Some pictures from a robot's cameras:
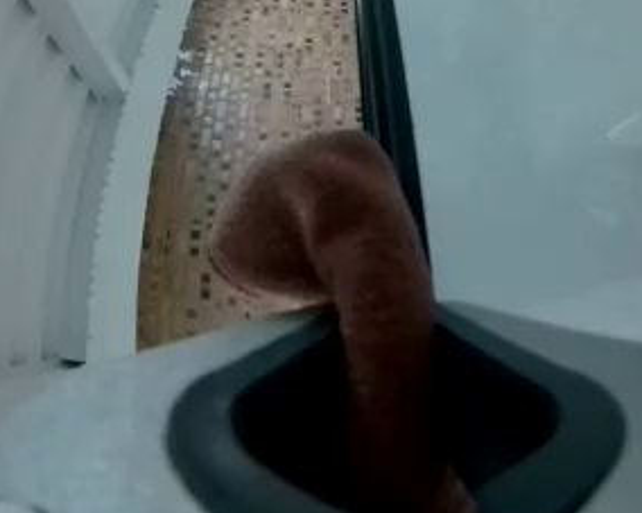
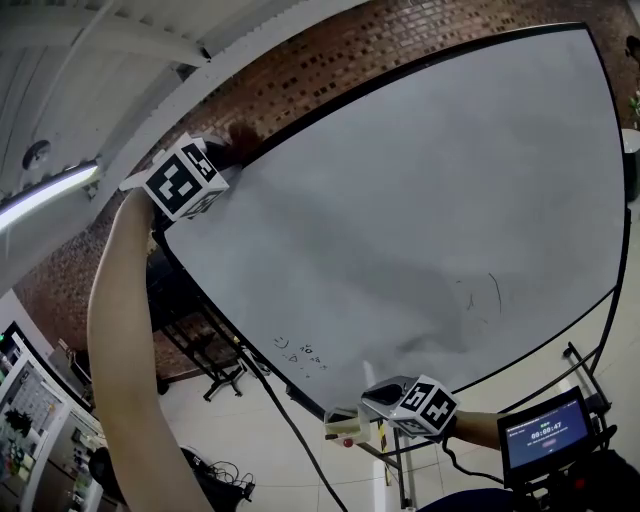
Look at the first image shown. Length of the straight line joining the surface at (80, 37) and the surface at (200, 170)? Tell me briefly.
Best guess: 0.76m.
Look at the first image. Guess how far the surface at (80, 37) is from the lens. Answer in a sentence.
I'd say 1.08m.
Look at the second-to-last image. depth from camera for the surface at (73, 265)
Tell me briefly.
Maybe 1.42m.
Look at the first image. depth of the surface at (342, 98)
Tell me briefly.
1.54m from the camera.
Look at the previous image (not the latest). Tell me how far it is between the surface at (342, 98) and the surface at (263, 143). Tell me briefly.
Estimated: 0.46m.
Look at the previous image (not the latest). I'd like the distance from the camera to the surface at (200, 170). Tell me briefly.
About 1.40m.
